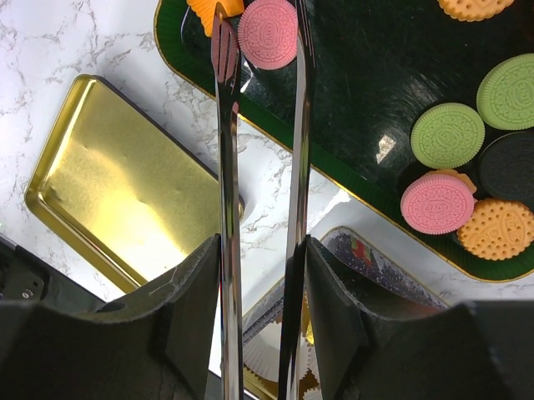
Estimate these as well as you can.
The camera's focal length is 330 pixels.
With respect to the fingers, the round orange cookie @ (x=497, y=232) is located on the right.
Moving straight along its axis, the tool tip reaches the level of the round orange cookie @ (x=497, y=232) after 1.9 inches.
